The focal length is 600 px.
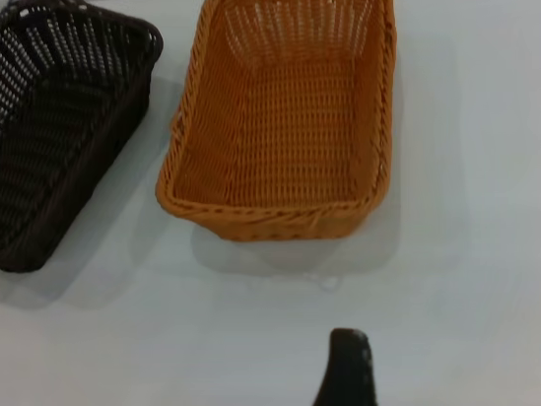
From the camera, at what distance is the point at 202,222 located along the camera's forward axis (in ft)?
1.587

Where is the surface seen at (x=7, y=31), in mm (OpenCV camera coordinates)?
(-289, -190, 673)

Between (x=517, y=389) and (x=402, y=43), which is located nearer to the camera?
(x=517, y=389)

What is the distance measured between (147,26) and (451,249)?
37.7cm

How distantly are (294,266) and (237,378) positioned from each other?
11.0 centimetres

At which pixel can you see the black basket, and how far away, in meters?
[54, 129], 0.681 meters

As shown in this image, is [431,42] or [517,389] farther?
[431,42]

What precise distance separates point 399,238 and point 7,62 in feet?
1.564

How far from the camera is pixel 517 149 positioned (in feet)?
1.843

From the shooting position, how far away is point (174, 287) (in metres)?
0.551

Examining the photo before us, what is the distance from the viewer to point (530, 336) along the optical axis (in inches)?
18.33

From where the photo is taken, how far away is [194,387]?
49.5 centimetres

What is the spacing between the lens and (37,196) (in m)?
0.534

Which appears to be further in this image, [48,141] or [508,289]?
[48,141]

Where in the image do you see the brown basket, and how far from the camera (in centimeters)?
(287, 114), 63.5 centimeters

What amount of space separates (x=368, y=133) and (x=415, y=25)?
21.1 cm

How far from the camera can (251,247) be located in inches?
22.00

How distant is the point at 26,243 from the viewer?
53.8cm

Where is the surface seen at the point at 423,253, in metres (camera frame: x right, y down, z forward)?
(0.133, 0.044, 0.521)
